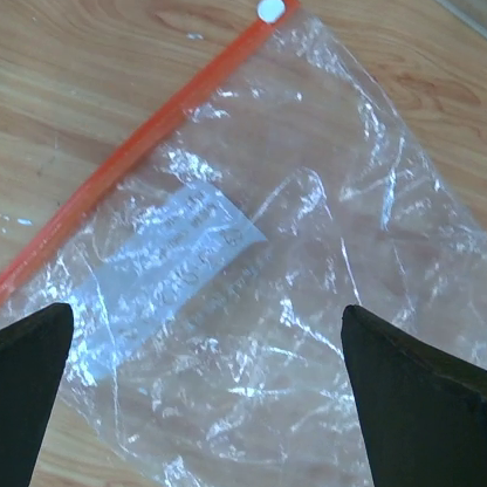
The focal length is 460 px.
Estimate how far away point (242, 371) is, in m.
0.28
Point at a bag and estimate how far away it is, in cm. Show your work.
Location: (276, 199)
Edges: (133, 464), (429, 160)
Size in the image = √((429 − 133)² + (464 − 160)²) = 424 px
True size ≈ 26.3 cm
Depth = focal length × true size ÷ size in the image = 460 × 26.3 ÷ 424 = 28.5 cm
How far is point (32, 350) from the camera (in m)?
0.12
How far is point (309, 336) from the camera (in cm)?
28.2
